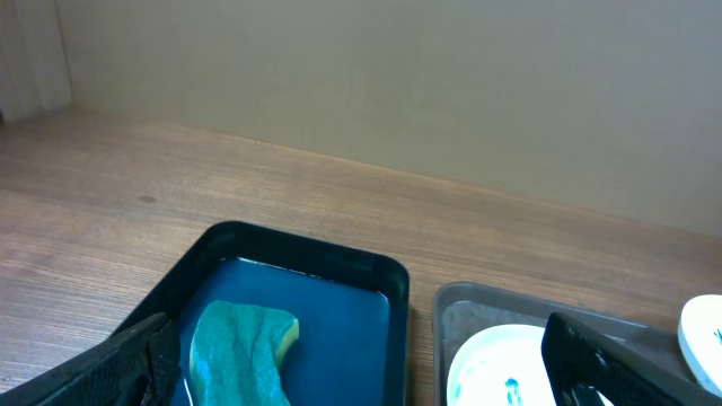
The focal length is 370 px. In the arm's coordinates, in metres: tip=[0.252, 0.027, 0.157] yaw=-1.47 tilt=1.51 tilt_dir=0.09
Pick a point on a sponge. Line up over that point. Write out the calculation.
Sponge: pixel (243, 349)
Where the gripper would land: below the image
Error right in the image ≈ -0.053 m
Error up in the image ≈ 0.094 m
Image right, in the arm's axes = (cos(yaw), sin(yaw)) = (cos(-1.47), sin(-1.47)) = (0.101, -0.995)
Image up, in the arm's axes = (-sin(yaw), cos(yaw)) = (0.995, 0.101)
Move = error right × image right + error up × image up = -0.053 × (0.101, -0.995) + 0.094 × (0.995, 0.101) = (0.088, 0.062) m
Target = tip + move = (0.252, 0.027) + (0.088, 0.062) = (0.340, 0.089) m
Length of the move = √(0.088² + 0.062²) = 0.108 m
Lined up before the move (within 0.02 m)? 0.108 ≥ 0.02, so no
